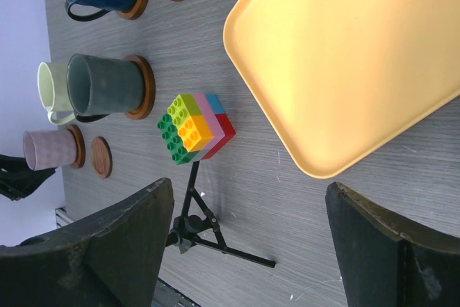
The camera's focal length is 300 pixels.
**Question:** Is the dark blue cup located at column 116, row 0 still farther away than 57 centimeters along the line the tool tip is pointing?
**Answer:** No.

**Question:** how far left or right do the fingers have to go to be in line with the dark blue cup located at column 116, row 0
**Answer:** Left by 20.7 centimeters.

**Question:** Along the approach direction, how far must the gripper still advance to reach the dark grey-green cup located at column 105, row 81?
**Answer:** Approximately 27.7 centimeters.

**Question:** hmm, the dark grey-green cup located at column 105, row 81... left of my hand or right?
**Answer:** Left.

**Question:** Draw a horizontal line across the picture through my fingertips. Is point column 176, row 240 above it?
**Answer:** No.

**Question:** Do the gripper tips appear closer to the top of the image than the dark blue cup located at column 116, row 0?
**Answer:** No.

